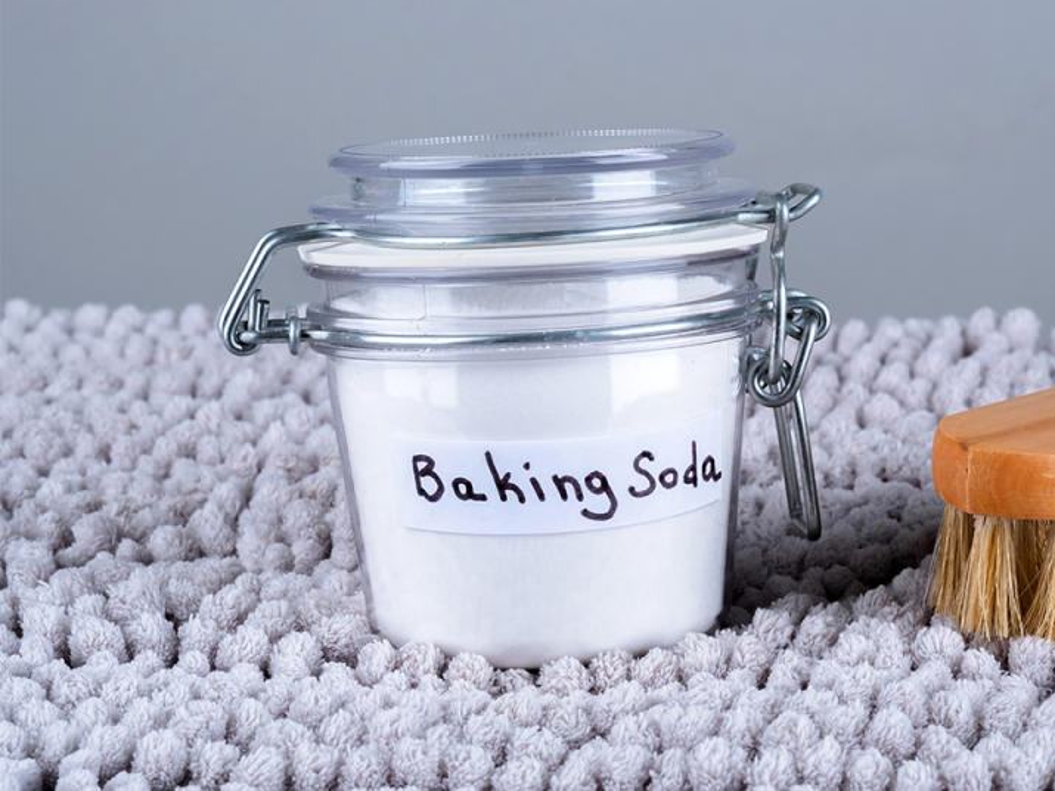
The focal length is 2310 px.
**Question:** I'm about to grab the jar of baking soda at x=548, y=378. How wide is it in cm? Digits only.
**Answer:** 10.1

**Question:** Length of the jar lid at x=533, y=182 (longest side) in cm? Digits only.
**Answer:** 8.4

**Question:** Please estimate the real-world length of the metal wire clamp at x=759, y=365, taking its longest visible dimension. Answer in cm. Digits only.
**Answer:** 11.8

